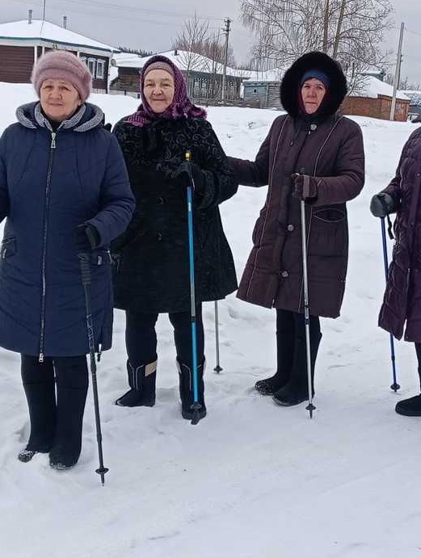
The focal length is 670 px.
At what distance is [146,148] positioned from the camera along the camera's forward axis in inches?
139

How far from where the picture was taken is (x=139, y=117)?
3.55 m

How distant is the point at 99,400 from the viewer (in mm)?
3915

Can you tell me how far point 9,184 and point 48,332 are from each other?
673 mm

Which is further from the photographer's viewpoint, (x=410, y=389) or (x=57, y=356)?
(x=410, y=389)

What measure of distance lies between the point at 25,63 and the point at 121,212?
104ft

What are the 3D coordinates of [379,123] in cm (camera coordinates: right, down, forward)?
(396, -364, 1543)

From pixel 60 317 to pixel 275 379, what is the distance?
169 cm

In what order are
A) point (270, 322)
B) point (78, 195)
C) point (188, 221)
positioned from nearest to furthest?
1. point (78, 195)
2. point (188, 221)
3. point (270, 322)

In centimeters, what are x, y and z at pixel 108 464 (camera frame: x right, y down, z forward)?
(-49, 90, 326)

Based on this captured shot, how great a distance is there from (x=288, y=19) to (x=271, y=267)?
62.4 feet

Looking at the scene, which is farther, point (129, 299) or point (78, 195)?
point (129, 299)

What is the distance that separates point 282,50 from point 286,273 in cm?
1867

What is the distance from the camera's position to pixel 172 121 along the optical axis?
3543 millimetres

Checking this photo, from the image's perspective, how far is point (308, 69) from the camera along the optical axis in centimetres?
381

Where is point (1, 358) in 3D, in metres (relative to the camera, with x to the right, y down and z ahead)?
(-1.30, 0.49, 4.22)

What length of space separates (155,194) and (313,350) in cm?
135

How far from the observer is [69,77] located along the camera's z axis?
2917 mm

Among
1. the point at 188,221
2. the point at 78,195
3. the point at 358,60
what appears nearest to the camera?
the point at 78,195

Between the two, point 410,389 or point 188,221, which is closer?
point 188,221

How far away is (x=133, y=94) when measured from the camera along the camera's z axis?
127 ft

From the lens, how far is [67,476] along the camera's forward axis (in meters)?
3.09

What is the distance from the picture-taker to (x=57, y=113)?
9.66 ft
